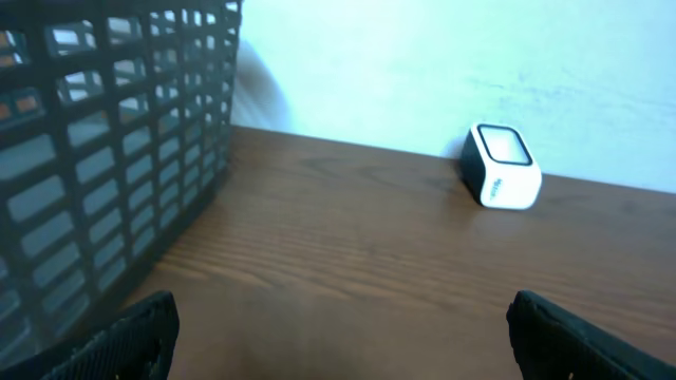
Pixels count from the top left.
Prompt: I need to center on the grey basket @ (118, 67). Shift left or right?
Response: left

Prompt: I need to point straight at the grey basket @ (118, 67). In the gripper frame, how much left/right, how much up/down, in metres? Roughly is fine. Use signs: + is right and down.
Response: (-0.13, -0.05)

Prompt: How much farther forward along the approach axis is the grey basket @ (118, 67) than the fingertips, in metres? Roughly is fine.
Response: 0.13

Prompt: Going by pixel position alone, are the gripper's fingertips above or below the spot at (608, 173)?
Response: below

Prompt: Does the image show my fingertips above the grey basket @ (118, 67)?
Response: no

